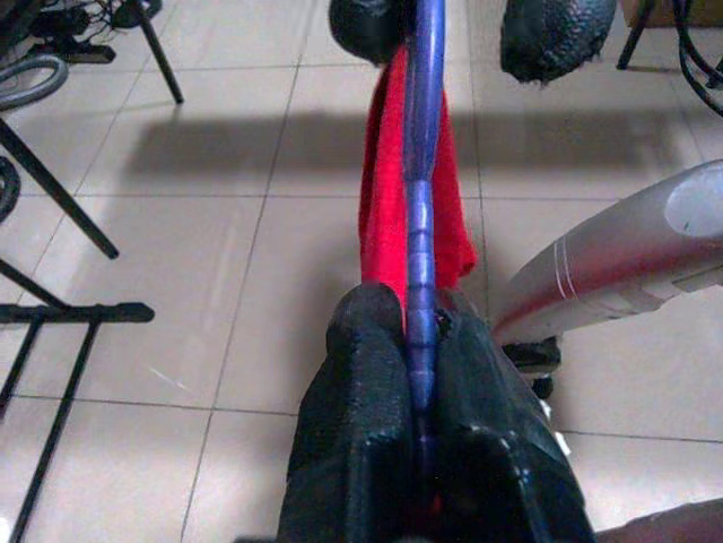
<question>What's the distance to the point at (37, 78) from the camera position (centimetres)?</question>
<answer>143.1 centimetres</answer>
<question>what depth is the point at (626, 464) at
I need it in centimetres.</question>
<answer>76.1 centimetres</answer>
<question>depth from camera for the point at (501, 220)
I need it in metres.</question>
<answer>1.019 metres</answer>
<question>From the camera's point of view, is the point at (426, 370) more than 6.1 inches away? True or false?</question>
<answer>False</answer>
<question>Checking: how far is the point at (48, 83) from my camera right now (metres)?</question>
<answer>1.379 metres</answer>
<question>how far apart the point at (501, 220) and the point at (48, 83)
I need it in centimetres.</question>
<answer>139.6 centimetres</answer>
